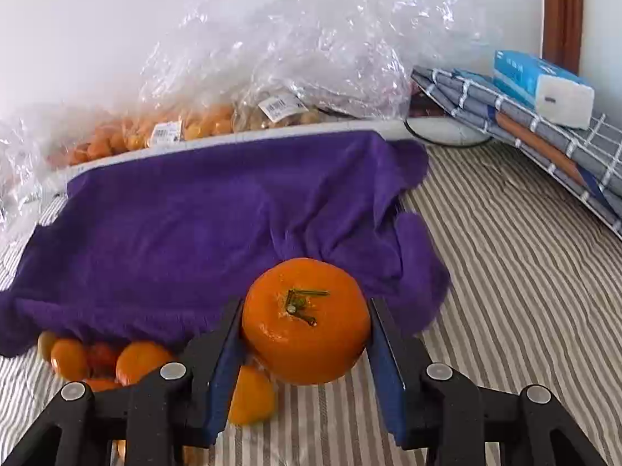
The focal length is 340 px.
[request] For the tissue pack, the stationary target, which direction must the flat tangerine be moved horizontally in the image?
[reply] right
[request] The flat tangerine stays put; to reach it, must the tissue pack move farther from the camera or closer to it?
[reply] closer
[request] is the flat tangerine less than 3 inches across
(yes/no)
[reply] yes
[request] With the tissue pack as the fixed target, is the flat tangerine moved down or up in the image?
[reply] up
